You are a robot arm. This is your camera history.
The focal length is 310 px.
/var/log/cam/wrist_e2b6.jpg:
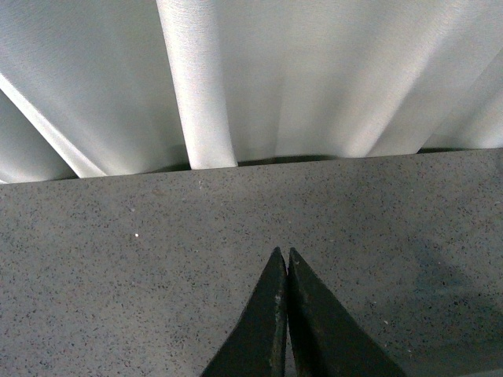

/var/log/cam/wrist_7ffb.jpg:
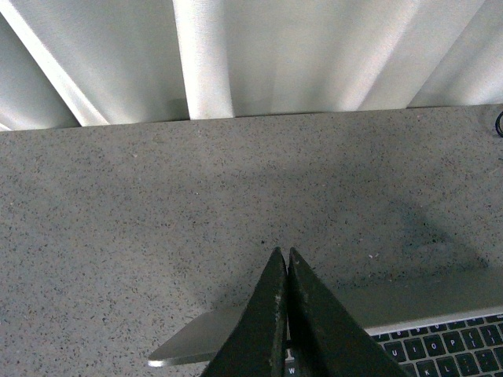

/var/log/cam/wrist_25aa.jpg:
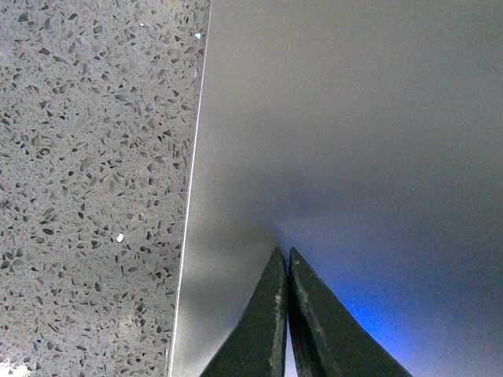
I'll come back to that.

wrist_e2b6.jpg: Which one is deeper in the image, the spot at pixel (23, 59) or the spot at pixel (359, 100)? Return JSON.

{"result": "spot at pixel (359, 100)"}

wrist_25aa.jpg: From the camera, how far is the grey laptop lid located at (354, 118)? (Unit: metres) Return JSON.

{"result_m": 0.113}

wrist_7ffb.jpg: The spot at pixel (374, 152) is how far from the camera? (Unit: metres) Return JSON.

{"result_m": 0.378}

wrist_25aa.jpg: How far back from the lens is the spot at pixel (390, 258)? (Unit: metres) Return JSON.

{"result_m": 0.111}

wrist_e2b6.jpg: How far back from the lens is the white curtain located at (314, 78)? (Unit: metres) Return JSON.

{"result_m": 0.303}

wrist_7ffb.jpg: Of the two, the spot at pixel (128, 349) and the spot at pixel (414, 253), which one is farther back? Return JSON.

{"result": "spot at pixel (414, 253)"}

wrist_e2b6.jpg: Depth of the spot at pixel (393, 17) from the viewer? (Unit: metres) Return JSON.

{"result_m": 0.248}

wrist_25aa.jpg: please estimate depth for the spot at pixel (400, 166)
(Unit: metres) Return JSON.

{"result_m": 0.115}

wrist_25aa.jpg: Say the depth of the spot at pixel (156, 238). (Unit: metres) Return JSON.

{"result_m": 0.107}

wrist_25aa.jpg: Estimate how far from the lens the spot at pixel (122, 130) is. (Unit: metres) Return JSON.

{"result_m": 0.107}

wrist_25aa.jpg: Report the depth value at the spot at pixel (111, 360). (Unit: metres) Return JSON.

{"result_m": 0.105}

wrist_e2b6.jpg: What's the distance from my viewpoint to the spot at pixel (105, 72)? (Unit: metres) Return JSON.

{"result_m": 0.254}

